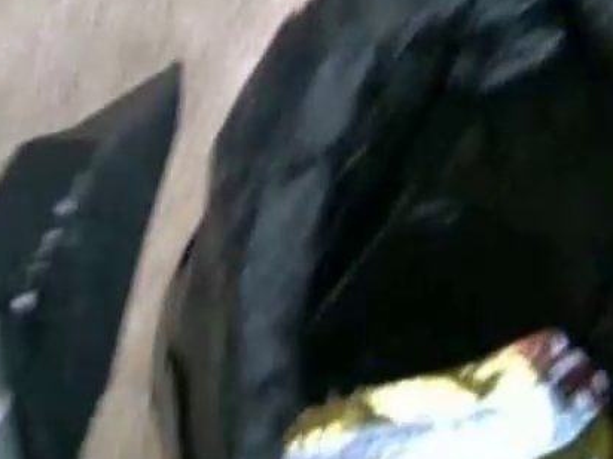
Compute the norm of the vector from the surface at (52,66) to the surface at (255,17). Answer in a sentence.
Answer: It's about 5.2 inches.
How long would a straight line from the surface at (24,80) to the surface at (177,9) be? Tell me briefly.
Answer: About 3.9 inches.
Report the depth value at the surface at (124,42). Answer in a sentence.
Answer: It's 17.6 inches away.
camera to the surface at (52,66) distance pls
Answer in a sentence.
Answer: I'd say 16.9 inches.
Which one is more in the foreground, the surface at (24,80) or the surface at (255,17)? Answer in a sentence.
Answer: It's the surface at (24,80).
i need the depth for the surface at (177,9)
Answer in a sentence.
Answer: It's 18.4 inches away.
